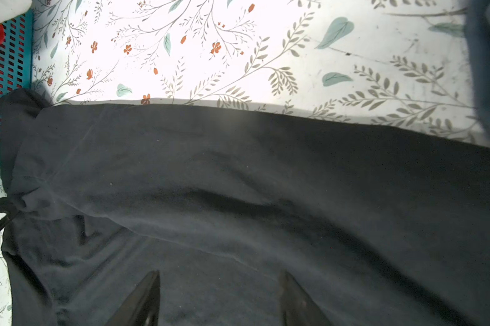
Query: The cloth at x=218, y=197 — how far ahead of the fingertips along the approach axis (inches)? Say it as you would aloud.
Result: four inches
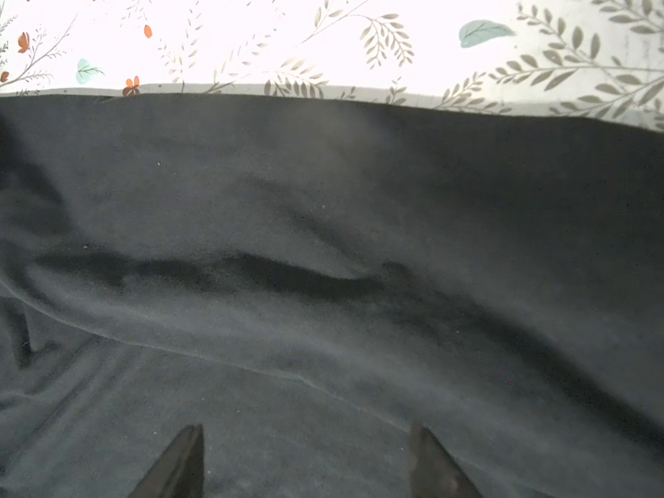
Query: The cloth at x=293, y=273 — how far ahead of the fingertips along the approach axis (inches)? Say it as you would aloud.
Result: four inches
